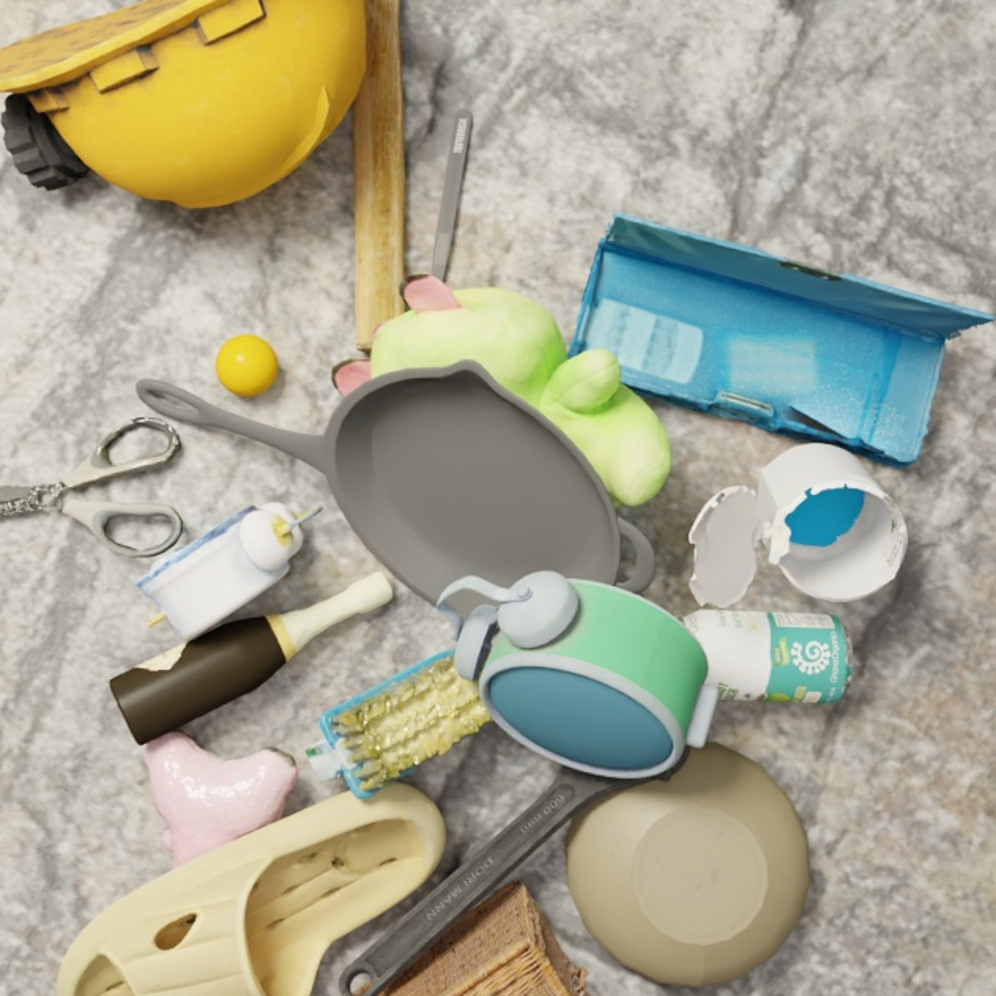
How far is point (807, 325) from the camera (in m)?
0.83
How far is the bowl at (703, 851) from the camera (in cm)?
88.6
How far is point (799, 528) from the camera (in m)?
0.81
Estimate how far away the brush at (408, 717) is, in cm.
89.1
